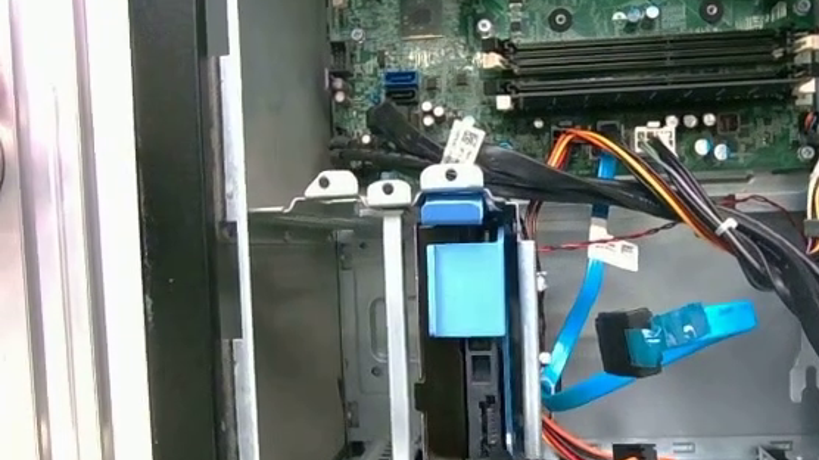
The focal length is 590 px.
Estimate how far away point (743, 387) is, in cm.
31.0
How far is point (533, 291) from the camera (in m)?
0.173
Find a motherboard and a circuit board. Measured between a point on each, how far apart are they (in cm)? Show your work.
Motherboard: at (535, 19), depth ≈ 29.6 cm
Circuit board: at (398, 15), depth ≈ 30.2 cm
Difference in the image plane ≈ 7.0 cm
Depth difference = 30.2 − 29.6 = 0.6 cm
Straight-line distance = √(difference in the image plane² + depth difference²) = √(7.0² + 0.6²) = 7.0 cm
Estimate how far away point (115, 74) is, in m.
0.338
